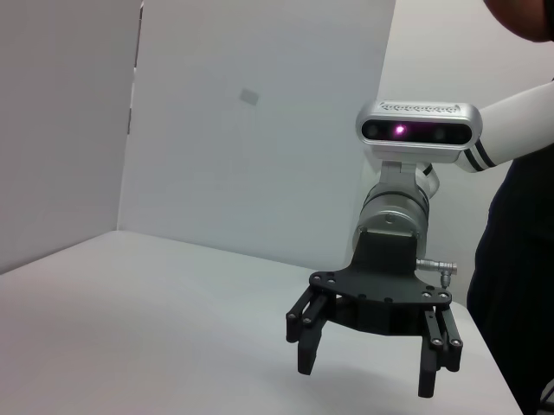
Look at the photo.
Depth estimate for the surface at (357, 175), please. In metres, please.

~0.890 metres

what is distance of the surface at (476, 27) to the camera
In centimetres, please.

~144.5 centimetres

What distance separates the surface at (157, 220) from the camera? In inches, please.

~37.4 inches

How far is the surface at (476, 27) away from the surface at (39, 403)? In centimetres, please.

~142.0 centimetres

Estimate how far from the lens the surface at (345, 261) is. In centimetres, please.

~91.8 centimetres

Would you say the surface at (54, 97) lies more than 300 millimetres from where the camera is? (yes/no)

yes

